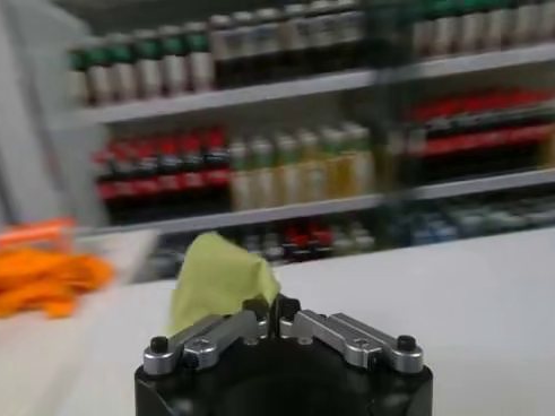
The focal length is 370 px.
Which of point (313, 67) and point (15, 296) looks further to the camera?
point (313, 67)

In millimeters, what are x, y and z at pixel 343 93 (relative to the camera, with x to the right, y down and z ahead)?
(233, -414, 1376)

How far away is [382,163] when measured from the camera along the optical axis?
112.5cm

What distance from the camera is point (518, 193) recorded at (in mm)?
1424

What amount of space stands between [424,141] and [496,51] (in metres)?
0.32

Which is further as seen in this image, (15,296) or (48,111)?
(48,111)

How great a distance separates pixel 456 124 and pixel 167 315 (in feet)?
3.36

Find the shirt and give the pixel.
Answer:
[220,277]

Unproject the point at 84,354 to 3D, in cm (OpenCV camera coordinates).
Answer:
(-26.4, 20.0, 48.4)

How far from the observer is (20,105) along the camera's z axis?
5.096 ft

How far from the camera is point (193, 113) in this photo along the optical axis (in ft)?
4.46

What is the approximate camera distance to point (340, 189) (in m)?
1.19

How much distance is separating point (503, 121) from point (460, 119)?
0.13 meters

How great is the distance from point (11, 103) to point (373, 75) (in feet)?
4.97

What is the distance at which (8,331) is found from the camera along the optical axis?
0.55 metres

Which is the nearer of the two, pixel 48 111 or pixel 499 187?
pixel 48 111

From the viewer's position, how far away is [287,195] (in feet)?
3.84

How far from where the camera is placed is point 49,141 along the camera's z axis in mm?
959
